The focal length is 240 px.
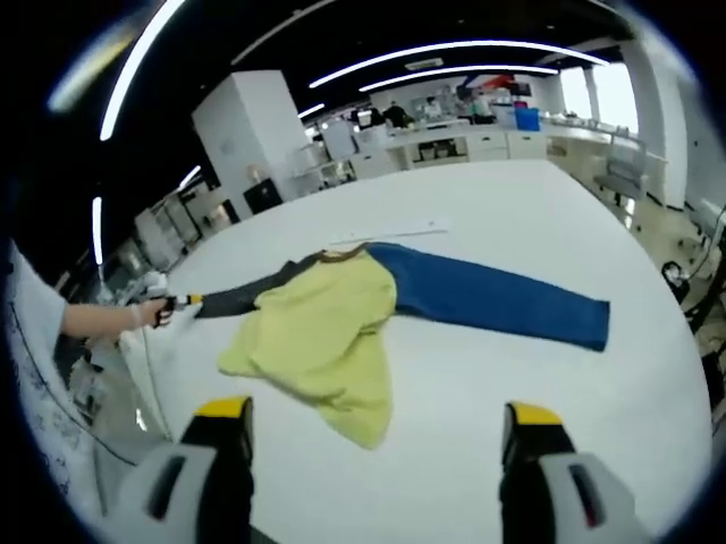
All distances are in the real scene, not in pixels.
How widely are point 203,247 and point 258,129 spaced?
1750mm

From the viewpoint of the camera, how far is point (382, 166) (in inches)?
85.21

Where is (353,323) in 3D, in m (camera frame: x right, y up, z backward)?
(-0.031, -0.045, -0.339)

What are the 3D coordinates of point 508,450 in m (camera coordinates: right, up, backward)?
(0.054, -0.064, -0.069)

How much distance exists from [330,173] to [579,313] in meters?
3.364

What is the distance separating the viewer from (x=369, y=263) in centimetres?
45.0

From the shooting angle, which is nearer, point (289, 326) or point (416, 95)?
point (289, 326)

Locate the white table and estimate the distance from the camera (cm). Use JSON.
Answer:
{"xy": [465, 397], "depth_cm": 21.7}

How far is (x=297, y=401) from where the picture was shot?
272 millimetres

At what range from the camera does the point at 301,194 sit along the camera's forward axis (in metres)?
2.805

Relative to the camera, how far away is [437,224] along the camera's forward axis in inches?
19.76

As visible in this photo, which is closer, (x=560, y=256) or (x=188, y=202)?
(x=560, y=256)

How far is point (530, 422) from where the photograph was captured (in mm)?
74

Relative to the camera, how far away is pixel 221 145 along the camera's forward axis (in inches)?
85.88

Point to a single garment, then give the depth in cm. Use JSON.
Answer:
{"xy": [340, 323], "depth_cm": 35.1}

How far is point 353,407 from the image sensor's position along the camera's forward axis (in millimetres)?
239

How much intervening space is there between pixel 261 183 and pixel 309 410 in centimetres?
277.7

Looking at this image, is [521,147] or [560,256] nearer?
[560,256]

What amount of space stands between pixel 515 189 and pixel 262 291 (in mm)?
718
